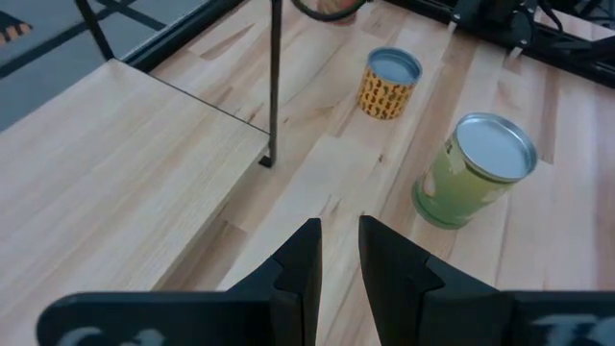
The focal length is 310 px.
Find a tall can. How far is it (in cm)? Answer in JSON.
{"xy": [485, 159], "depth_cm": 24.4}
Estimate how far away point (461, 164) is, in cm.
24.9
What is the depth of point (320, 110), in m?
0.39
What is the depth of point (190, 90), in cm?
37.6
